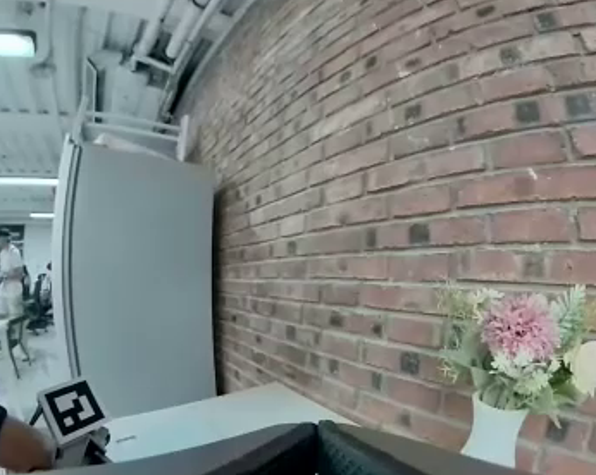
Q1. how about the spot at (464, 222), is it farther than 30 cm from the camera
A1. Yes.

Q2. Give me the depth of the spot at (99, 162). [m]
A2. Roughly 0.793 m.

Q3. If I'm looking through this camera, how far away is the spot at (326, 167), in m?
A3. Roughly 0.657 m.

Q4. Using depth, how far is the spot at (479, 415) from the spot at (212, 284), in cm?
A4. Roughly 114.4 cm.

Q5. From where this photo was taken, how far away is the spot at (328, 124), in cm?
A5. Roughly 66.8 cm.

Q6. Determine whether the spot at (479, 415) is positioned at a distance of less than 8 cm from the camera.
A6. No.

